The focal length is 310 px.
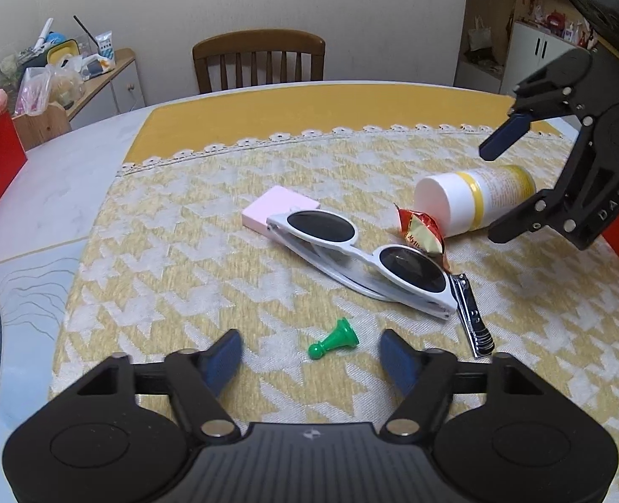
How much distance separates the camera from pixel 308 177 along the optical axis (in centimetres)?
26.8

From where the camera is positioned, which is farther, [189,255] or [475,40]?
[475,40]

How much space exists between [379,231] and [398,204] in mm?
38

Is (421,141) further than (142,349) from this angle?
Yes

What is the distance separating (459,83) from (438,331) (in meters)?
3.234

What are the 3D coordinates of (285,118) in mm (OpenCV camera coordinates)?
(-29, -160, 355)

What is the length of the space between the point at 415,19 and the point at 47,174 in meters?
1.273

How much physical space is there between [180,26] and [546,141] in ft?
3.501

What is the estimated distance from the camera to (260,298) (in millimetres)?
185

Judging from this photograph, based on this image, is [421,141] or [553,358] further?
[421,141]

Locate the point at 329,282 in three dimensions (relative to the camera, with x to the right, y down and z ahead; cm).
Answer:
(1.2, 1.9, 19.3)

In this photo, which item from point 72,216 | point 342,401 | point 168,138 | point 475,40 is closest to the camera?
point 342,401

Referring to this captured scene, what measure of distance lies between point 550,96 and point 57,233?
1.416 ft

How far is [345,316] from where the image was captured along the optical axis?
17.6 centimetres

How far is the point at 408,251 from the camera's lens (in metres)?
0.185

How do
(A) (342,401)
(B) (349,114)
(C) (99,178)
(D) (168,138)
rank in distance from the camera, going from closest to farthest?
(A) (342,401)
(C) (99,178)
(D) (168,138)
(B) (349,114)

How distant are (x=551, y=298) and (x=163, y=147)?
0.401 meters

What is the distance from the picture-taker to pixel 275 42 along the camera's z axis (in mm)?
835

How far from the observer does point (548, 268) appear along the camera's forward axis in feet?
0.651

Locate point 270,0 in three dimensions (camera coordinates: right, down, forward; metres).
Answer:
(-0.130, -0.841, 0.801)

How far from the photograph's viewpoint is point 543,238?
0.724ft

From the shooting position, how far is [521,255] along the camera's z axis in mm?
207

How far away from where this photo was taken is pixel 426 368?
0.089 m
